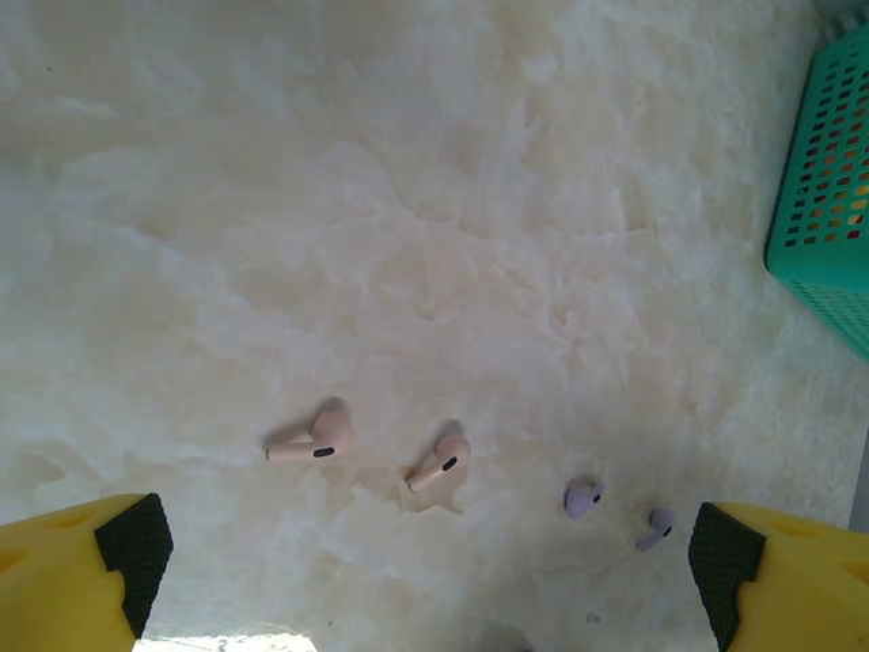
If you scanned the image starting at its right edge, which would you reach last, the pink-beige earbud at pixel (333,435) or the lilac earbud at pixel (661,519)?
the pink-beige earbud
Interpolating halfway from the lilac earbud at pixel (661,519) toward the pink-beige earbud at pixel (333,435), is the new point to the right or left of where you started?
left
